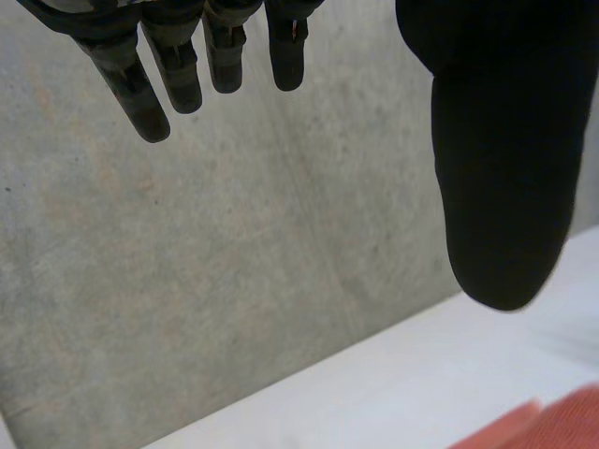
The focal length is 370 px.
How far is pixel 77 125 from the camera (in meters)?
0.592

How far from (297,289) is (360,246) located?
0.147 metres

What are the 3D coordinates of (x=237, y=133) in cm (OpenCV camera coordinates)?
(-11.2, -16.8, 65.3)

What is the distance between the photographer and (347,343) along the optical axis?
69.4cm

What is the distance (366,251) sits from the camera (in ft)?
2.322

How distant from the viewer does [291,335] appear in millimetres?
671

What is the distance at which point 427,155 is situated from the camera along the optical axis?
74.1cm

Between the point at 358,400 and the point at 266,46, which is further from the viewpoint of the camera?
the point at 266,46

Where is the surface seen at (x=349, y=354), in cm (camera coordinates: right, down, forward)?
(8.9, 23.0, 66.5)

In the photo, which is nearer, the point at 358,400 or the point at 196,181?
the point at 358,400

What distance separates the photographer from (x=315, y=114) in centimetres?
68.8

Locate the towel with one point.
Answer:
(552,425)

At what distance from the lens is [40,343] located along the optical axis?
576 mm

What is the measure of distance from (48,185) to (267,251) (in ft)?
1.211

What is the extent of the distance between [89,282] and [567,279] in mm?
808

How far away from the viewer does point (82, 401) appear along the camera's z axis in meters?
0.589

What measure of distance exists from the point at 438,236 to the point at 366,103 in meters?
0.302
